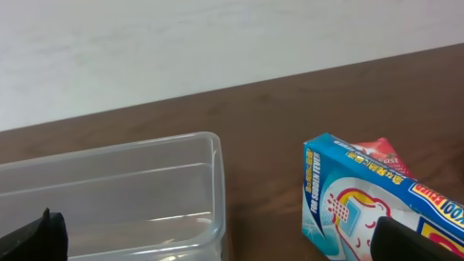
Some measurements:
1. If the red packet near (378, 149) gets towed away from the middle of the image, which side goes last, left or right?
left
2. Pushing the red packet near (378, 149) from its left side in the image, would it travel toward the edge or the middle of the photo?
the edge
